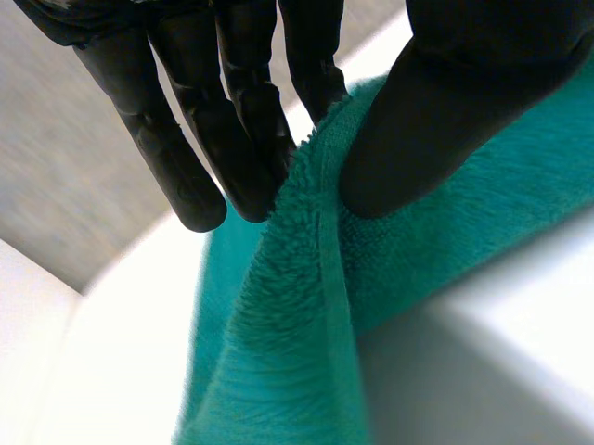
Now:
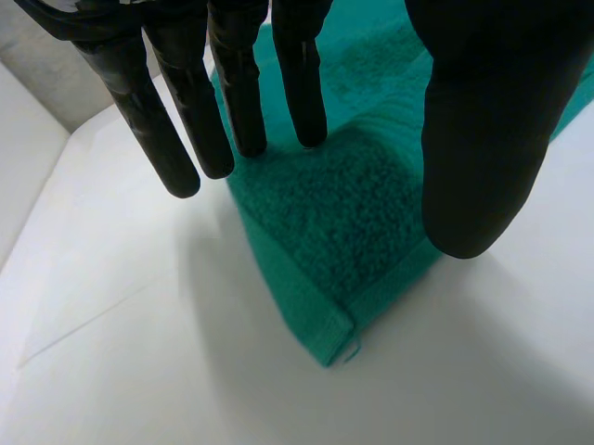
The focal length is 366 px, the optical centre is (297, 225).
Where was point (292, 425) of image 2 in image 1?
out of view
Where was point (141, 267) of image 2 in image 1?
out of view
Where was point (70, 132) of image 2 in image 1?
[79, 292]
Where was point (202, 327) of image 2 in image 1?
out of view
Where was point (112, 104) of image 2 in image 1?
[118, 256]
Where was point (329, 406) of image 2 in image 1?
out of view
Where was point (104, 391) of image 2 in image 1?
out of view
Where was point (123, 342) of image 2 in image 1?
out of view
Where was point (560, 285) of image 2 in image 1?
out of view
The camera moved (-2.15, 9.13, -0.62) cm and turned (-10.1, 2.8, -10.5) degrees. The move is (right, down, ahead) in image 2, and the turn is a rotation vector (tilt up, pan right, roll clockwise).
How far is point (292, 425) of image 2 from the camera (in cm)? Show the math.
Match in image 1: out of view, so can't triangulate
Estimated depth: about 10.5 cm
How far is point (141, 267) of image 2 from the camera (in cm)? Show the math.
Match in image 1: out of view, so can't triangulate
Estimated depth: about 19.3 cm
